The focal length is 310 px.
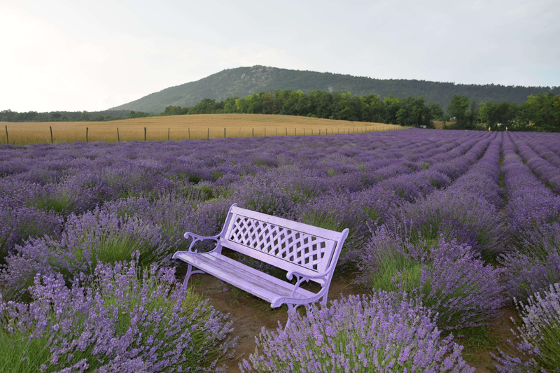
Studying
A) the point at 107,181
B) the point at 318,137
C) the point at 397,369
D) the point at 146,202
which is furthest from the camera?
the point at 318,137

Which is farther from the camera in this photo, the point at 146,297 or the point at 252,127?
the point at 252,127

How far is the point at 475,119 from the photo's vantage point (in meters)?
76.4

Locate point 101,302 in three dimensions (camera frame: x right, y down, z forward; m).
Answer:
(-0.90, 0.59, 1.58)

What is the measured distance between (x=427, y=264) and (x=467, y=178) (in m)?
4.99

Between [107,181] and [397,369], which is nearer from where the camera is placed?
[397,369]

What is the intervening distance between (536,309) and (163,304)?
91.2 inches

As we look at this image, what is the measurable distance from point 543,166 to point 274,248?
11680 mm

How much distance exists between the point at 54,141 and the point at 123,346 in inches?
753

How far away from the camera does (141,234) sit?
284cm

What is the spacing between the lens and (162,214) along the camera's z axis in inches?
147

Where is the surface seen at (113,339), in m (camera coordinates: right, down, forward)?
(-0.75, 0.68, 1.40)

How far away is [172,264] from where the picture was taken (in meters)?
3.28

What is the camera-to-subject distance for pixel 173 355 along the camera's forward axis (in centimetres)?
172

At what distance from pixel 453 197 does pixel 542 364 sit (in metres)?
2.45

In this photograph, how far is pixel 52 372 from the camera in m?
1.25

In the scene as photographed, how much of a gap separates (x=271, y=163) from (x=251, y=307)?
277 inches

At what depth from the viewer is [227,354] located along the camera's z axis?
7.29ft

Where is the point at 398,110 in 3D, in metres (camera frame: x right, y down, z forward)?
(28.47, -18.31, 74.88)

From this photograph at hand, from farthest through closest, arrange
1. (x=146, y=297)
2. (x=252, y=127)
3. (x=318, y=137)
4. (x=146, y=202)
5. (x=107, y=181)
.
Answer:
1. (x=252, y=127)
2. (x=318, y=137)
3. (x=107, y=181)
4. (x=146, y=202)
5. (x=146, y=297)

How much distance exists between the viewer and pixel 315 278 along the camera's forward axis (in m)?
2.35

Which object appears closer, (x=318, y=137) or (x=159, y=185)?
(x=159, y=185)

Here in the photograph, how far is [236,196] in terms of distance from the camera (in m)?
4.43
